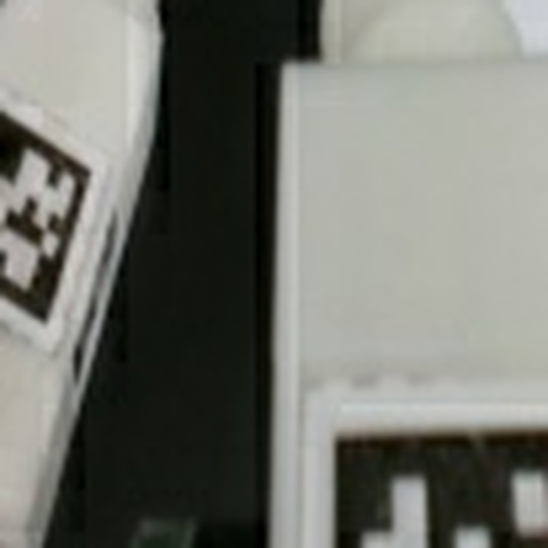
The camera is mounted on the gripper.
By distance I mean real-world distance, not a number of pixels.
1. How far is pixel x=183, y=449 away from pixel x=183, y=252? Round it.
3 cm
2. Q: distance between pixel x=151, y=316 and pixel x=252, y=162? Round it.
3 cm
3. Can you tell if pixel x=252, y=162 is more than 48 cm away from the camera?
nope
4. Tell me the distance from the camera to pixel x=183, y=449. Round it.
20 cm
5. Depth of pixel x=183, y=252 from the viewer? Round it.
21 cm
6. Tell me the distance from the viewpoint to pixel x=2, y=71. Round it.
18 cm
